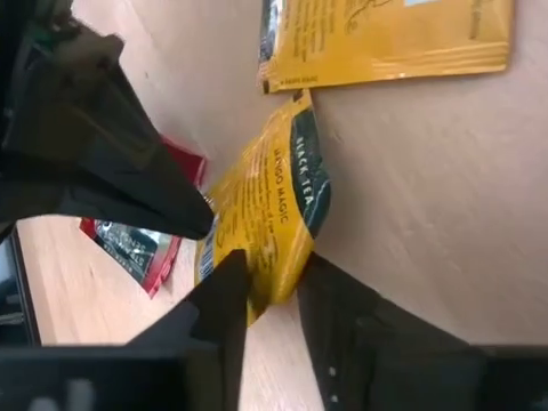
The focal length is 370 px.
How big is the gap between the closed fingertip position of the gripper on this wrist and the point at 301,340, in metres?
0.030

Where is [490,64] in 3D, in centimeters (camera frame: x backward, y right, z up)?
(-8.7, 4.8, 3.1)

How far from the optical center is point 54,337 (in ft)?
0.937

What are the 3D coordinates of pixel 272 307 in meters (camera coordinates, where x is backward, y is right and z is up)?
(-0.131, -0.001, -0.036)

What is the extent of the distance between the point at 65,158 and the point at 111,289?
114 millimetres

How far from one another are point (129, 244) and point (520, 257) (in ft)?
0.561

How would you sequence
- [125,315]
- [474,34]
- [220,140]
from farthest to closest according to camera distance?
[125,315], [220,140], [474,34]

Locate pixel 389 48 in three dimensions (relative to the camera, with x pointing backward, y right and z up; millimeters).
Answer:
(-100, 30, 41)

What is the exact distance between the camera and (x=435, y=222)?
0.313 feet

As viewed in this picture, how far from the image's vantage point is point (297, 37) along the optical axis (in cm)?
11.8

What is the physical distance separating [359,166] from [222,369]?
69 millimetres

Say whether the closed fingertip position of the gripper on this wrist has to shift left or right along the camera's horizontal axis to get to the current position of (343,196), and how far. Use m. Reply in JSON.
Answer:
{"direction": "right", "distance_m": 0.020}

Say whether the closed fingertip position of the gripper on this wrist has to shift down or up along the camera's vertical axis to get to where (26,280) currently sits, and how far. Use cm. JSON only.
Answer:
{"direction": "down", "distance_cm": 5.4}

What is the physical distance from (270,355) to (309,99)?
88 mm

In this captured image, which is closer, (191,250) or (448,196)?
(448,196)

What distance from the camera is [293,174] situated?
0.107 m

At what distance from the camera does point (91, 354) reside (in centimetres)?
3.3

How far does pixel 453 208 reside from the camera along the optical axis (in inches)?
3.65

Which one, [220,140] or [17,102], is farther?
[220,140]

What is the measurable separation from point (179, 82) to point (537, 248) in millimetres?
140

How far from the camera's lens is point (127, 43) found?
19.2cm

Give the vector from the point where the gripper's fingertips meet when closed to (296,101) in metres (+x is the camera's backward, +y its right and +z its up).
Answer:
(-0.009, 0.007, 0.052)

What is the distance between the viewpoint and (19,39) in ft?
0.354

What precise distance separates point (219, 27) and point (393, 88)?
0.255 ft

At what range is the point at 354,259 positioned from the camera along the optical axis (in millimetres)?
110

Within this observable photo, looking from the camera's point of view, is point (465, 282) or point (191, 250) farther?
point (191, 250)

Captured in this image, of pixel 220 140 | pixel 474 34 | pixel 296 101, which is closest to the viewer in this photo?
pixel 474 34
